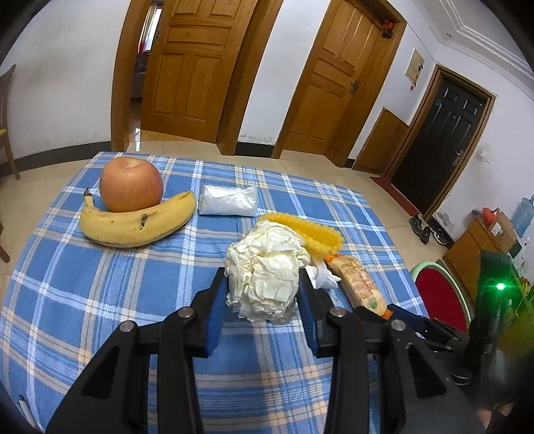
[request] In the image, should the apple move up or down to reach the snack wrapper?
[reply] Down
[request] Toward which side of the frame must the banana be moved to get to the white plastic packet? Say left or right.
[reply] Right
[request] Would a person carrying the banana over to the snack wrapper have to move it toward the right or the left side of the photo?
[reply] Right
